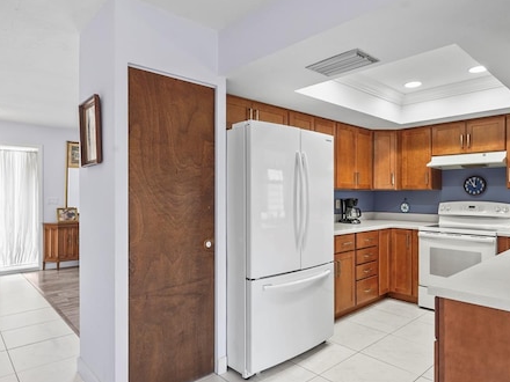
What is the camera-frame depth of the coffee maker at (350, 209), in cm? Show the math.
Edge pixels: (350, 197), (350, 223)
Actual span across the line of sight ≈ 31.7 cm
Apparent span = 223 − 197 = 26 px
Focal length ≈ 360 px
Depth = focal length × actual span / apparent span = 360 × 31.7 / 26 = 438.9 cm
